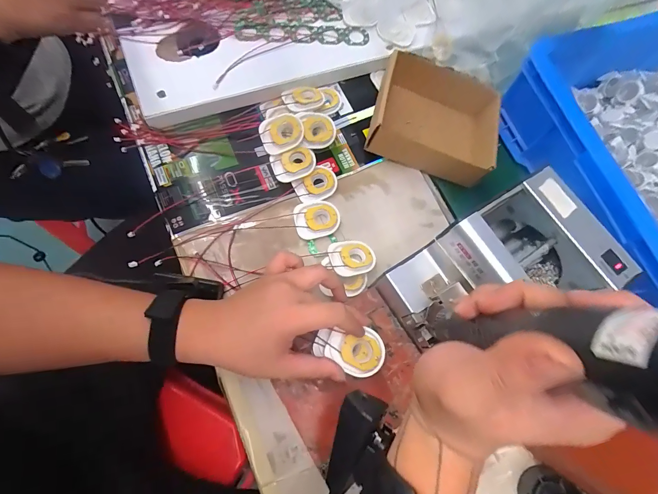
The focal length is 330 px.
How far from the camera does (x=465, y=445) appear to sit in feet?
0.61

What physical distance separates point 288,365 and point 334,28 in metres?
0.47

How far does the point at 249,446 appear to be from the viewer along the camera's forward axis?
1.116 feet

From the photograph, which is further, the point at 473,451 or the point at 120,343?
the point at 120,343

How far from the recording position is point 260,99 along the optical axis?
1.502 feet

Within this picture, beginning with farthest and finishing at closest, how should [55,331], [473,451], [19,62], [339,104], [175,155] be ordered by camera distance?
[339,104]
[175,155]
[19,62]
[55,331]
[473,451]

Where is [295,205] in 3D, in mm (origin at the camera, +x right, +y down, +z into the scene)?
(-44, -54, 429)

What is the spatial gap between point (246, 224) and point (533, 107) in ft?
1.33

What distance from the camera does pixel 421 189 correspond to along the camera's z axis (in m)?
0.45

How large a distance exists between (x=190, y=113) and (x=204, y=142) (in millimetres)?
42

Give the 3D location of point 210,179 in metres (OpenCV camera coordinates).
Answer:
(-0.153, -0.088, 0.428)

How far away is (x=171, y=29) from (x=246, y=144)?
204 mm

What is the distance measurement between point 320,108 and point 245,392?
0.37 meters

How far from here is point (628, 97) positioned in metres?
0.49

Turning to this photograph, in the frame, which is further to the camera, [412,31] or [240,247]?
[412,31]

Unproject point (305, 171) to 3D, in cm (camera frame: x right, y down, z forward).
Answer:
(-3.1, -9.9, 43.3)

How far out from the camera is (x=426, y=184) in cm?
45.1

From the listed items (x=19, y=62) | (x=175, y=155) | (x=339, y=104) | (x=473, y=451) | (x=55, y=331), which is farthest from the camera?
(x=339, y=104)

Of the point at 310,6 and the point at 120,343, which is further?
the point at 310,6

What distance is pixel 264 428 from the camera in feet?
1.14

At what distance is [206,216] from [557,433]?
1.269 feet

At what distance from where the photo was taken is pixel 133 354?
0.943ft

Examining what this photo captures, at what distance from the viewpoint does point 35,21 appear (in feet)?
1.01
